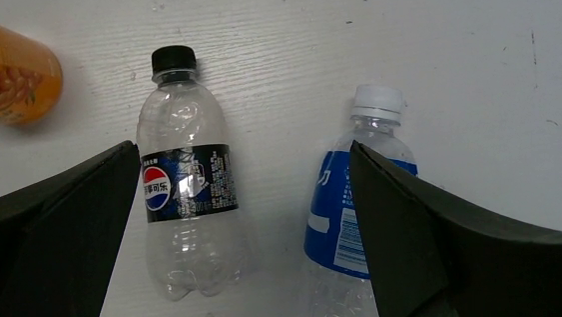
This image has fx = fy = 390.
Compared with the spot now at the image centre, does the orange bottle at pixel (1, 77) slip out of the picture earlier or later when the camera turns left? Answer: Later
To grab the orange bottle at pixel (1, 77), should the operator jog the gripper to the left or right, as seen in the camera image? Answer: Left
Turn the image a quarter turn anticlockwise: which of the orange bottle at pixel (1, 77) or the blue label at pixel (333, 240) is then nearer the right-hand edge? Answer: The blue label
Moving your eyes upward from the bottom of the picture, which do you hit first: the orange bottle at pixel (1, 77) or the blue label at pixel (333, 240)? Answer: The blue label
